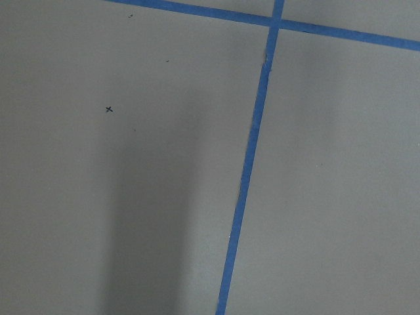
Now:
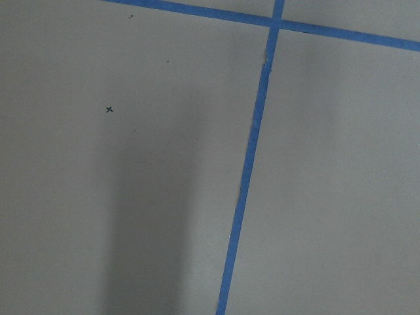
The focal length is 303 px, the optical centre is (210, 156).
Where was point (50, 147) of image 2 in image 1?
[49, 147]
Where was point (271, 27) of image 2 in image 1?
[271, 26]
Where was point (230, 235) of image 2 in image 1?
[229, 236]
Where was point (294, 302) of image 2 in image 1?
[294, 302]
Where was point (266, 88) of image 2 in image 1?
[266, 88]
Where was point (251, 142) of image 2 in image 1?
[250, 142]
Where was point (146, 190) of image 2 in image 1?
[146, 190]
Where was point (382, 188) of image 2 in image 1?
[382, 188]
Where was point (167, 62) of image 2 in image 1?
[167, 61]
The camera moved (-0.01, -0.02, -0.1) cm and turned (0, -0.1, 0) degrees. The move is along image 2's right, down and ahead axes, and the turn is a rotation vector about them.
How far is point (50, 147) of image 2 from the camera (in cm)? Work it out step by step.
Same point in image 1: (49, 147)
Lens distortion: small
Corrected for the turn = (49, 147) rotated by (0, 0.1, 0) degrees = (50, 147)
Disparity in x = 50 - 50 = 0 px, too small to triangulate
Depth ≈ 34.6 cm
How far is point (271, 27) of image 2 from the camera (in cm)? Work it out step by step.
Same point in image 1: (271, 26)
Lens distortion: small
Corrected for the turn = (271, 26) rotated by (0, 0.1, 0) degrees = (272, 26)
Disparity in x = 272 - 271 = 1 px, too small to triangulate
Depth ≈ 33.1 cm
